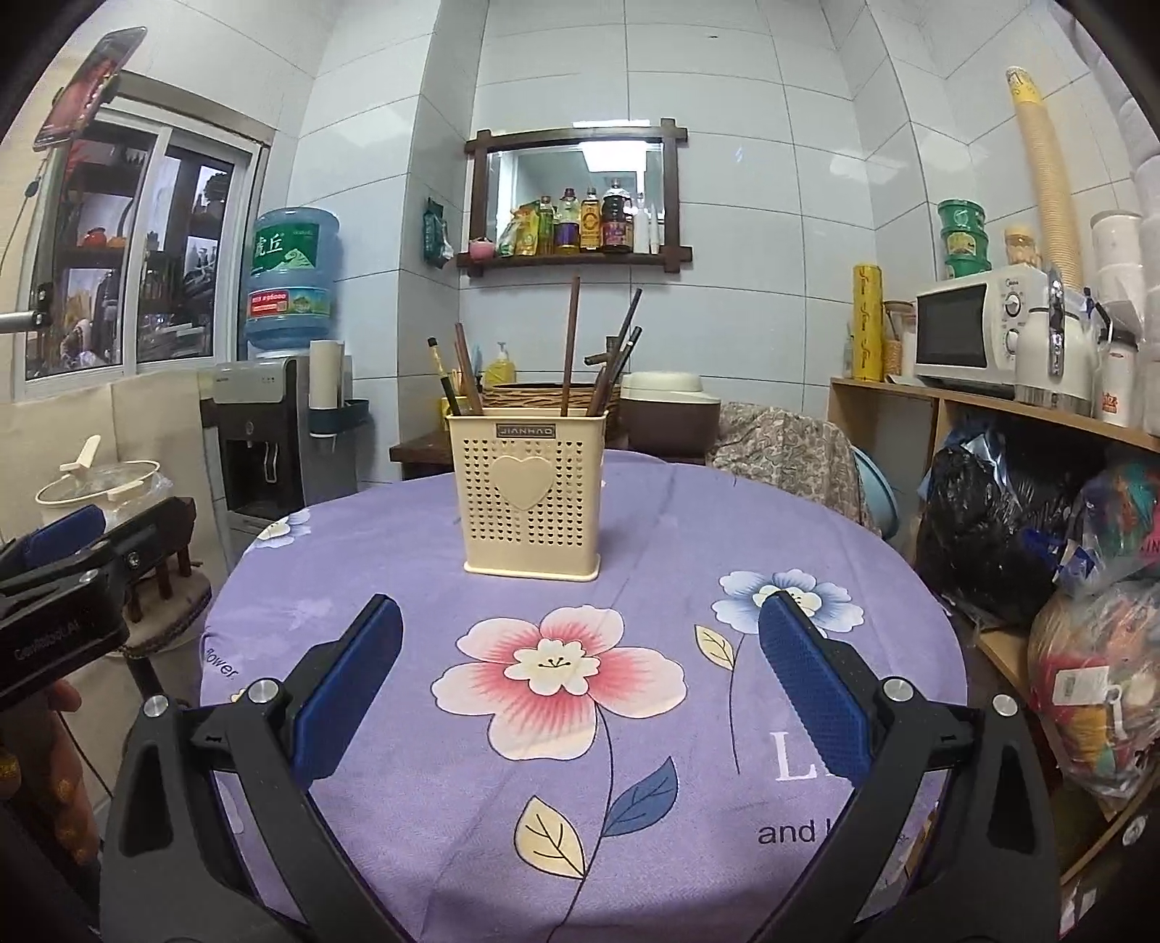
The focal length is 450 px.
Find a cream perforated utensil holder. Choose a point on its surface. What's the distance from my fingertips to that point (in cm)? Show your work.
Where the fingertips would meet: at (584, 592), depth ≈ 12.9 cm
Cream perforated utensil holder: at (525, 466), depth ≈ 39.2 cm
Forward = object depth − fingertip depth = 39.2 − 12.9 = 26.3 cm
Right of the fingertips ≈ -4.9 cm
Down from the fingertips ≈ -3.9 cm
Total distance = √(forward² + right² + down²) = √(26.3² + (-4.9)² + (-3.9)²) = 27.0 cm
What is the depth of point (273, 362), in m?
0.86
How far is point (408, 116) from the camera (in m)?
0.94
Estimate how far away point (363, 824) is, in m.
0.14
